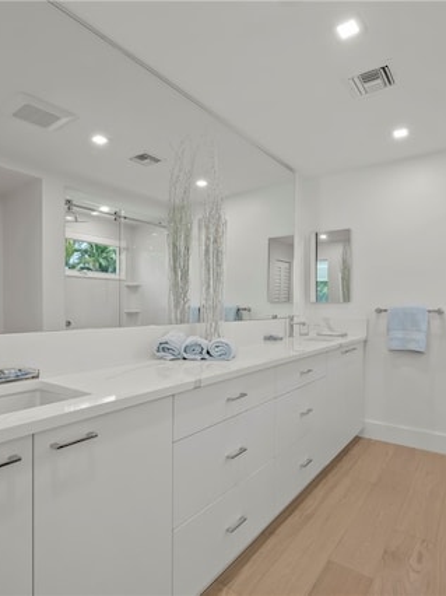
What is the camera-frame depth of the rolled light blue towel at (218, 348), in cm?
184.8
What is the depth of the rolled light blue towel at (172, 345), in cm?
186.1
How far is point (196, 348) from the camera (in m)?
1.852
